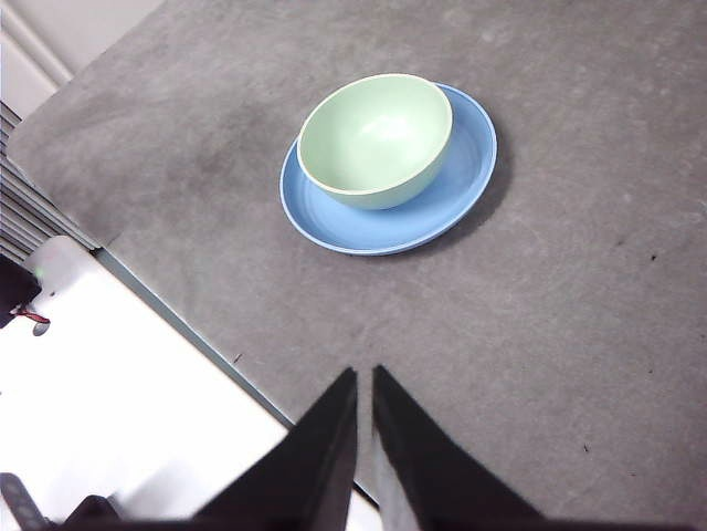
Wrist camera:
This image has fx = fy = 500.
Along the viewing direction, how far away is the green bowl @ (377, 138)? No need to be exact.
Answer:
Depth: 471 millimetres.
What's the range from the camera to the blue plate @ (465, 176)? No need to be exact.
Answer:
Depth: 432 millimetres.
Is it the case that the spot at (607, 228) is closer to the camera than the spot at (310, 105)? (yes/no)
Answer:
Yes
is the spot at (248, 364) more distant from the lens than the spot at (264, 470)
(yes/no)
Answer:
Yes
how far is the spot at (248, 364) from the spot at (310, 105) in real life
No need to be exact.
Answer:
Estimated: 293 millimetres.
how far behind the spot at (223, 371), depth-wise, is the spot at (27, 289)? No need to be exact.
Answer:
By about 81 millimetres.
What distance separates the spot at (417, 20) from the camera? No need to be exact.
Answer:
The depth is 569 millimetres.
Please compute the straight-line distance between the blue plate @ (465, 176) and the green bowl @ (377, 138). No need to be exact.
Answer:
About 95 millimetres.
